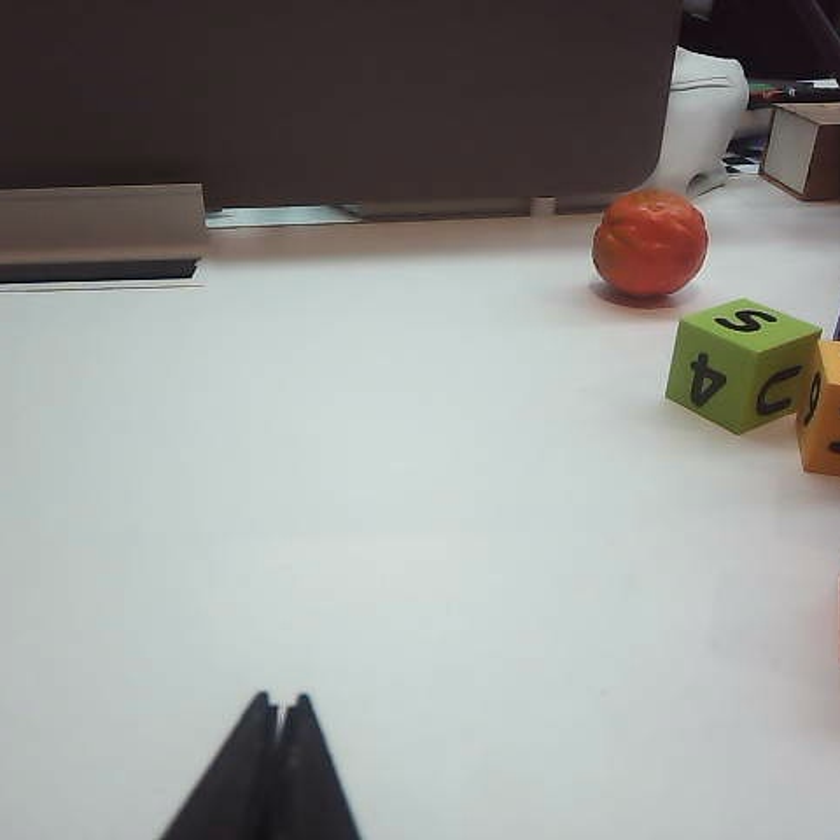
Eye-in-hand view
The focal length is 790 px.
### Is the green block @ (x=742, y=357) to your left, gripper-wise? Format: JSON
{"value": false}

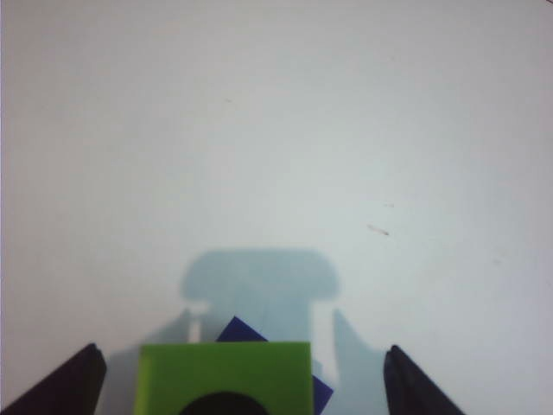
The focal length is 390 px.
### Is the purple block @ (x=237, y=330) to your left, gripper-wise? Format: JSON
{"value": true}

